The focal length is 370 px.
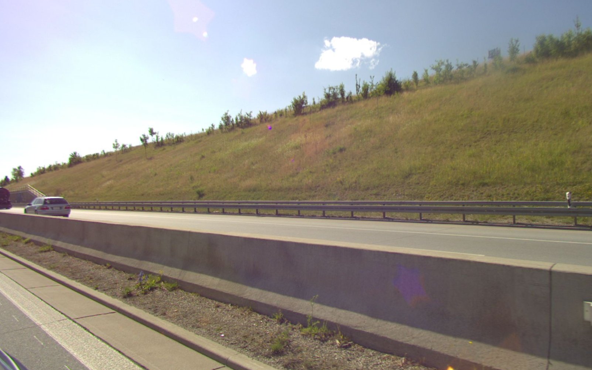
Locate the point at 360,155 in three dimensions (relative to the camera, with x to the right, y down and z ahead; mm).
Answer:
(5260, -2357, 29808)

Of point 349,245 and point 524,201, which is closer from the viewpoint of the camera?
point 349,245

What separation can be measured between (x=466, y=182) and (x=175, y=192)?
3135cm

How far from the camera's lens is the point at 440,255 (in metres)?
7.74

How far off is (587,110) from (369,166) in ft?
44.6

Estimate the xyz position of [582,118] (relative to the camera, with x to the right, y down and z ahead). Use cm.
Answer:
(1684, -380, 2101)

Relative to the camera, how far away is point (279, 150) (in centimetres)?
4185

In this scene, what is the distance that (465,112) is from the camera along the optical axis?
30427mm

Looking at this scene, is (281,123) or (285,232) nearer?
(285,232)

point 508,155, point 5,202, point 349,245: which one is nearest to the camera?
point 349,245

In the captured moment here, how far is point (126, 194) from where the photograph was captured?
51066 millimetres

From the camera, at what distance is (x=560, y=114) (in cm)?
2277

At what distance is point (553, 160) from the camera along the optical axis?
1789 cm

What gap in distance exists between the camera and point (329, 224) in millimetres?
17446

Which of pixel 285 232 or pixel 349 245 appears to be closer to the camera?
pixel 349 245

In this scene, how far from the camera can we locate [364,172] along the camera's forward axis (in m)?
26.1

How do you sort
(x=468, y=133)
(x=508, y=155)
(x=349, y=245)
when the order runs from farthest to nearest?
1. (x=468, y=133)
2. (x=508, y=155)
3. (x=349, y=245)

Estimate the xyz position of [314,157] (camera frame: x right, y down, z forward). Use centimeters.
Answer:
(176, -251, 3429)

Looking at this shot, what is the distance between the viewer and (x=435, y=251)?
8.22 metres

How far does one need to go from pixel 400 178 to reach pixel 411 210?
13.9 feet

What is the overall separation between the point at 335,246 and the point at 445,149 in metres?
18.3

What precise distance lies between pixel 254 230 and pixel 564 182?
14016 mm

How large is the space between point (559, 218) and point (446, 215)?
4542 mm
